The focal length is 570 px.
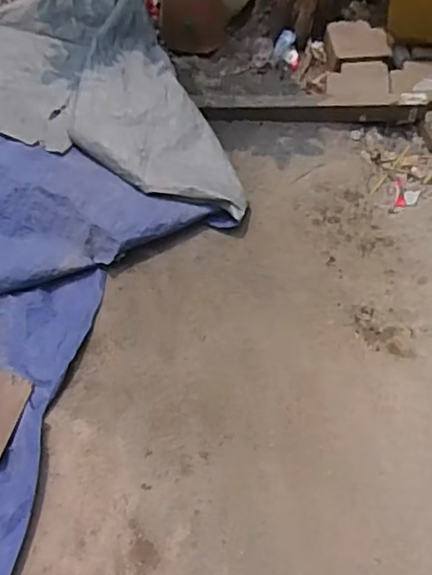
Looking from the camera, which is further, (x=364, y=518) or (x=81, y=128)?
(x=81, y=128)

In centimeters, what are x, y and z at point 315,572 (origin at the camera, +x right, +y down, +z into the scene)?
(24.3, 68.4, 127.1)

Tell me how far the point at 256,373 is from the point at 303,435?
223 mm

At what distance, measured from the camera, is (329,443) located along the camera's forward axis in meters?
1.44

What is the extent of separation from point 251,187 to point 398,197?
481 mm

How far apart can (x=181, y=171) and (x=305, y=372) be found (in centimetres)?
76.8

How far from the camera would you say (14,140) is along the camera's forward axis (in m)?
1.99

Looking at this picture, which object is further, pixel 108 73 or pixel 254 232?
pixel 108 73

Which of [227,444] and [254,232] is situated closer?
[227,444]

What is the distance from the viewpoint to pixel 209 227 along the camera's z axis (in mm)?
1907

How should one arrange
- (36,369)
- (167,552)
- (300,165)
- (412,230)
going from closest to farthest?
(167,552) < (36,369) < (412,230) < (300,165)

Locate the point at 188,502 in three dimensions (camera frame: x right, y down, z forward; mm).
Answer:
(-70, 551, 1379)

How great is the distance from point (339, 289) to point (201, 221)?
494mm

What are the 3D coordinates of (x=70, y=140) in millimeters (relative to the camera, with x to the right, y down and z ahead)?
(-483, -471, 1985)

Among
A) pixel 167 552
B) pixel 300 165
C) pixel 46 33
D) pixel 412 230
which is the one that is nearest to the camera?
pixel 167 552

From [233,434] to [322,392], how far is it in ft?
0.89

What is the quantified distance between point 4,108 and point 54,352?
0.95 meters

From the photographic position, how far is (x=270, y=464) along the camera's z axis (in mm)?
1418

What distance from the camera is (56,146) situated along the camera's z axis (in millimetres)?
1967

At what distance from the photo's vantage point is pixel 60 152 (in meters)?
1.96

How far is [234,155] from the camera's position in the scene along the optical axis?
6.972ft

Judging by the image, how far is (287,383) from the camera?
1.55m

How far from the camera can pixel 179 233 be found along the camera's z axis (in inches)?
75.26
